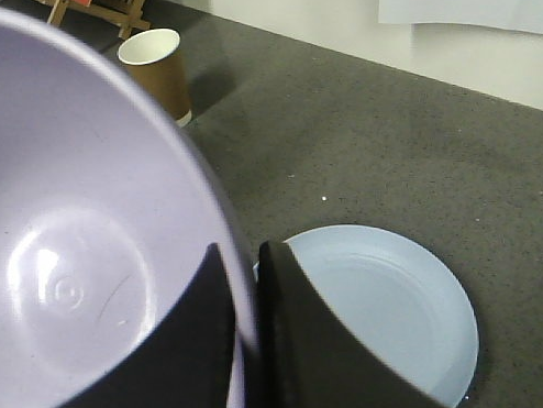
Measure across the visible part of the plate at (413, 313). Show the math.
Real size ≈ 19.4 cm
Edge pixels: (319, 227), (474, 368)
Size in the image = √((474 − 319)² + (368 − 227)²) = 210 px
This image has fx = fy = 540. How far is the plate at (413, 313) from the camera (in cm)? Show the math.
Depth = focal length × real size ÷ size in the image = 540 × 19.4 ÷ 210 = 49.9 cm
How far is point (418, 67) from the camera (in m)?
0.80
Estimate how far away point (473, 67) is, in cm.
73.6
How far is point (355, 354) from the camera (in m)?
0.07
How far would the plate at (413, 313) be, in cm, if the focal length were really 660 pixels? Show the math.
Depth = focal length × real size ÷ size in the image = 660 × 19.4 ÷ 210 = 61.0 cm
